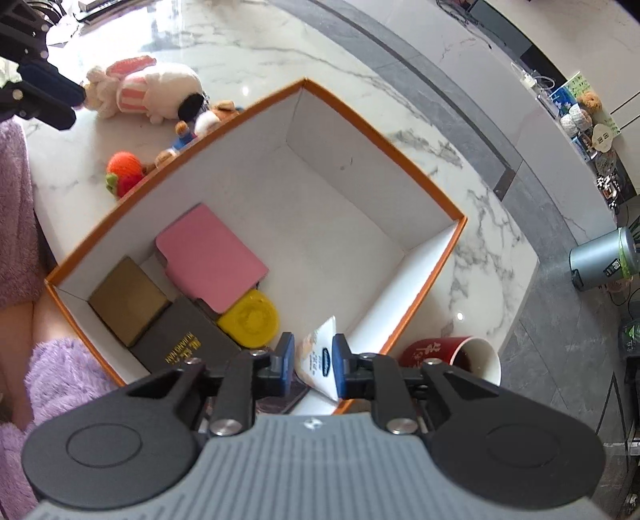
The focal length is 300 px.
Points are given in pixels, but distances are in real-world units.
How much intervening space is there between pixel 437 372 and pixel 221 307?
242 mm

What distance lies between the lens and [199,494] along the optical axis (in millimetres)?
35

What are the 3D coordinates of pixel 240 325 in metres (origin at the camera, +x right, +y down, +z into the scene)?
(-0.085, 0.052, 0.286)

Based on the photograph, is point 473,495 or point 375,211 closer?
point 473,495

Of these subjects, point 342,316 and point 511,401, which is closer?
point 511,401

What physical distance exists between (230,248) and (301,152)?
0.174 m

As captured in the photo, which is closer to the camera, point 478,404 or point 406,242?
point 478,404

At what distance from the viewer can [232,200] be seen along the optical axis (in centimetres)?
34.7

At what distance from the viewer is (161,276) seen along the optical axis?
11.76 inches

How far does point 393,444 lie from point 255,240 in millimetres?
313

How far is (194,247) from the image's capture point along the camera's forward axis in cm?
29.3

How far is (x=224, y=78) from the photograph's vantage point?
416 mm

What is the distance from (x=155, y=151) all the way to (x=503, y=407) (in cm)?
44.0

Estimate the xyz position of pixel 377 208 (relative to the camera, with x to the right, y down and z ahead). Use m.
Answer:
(0.069, -0.084, 0.381)

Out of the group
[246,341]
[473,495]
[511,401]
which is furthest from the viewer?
[246,341]

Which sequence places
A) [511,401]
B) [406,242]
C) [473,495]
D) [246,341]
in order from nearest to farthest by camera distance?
[473,495], [511,401], [246,341], [406,242]

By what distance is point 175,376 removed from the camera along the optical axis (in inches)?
3.07

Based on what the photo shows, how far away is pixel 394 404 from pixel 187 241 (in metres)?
0.287

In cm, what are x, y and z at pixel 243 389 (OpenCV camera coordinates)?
(-2.1, 3.1, 7.2)

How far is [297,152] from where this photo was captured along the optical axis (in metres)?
0.387

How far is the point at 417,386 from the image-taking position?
82 mm

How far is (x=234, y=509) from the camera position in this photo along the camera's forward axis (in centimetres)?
3.4

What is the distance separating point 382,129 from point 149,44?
52.3 centimetres
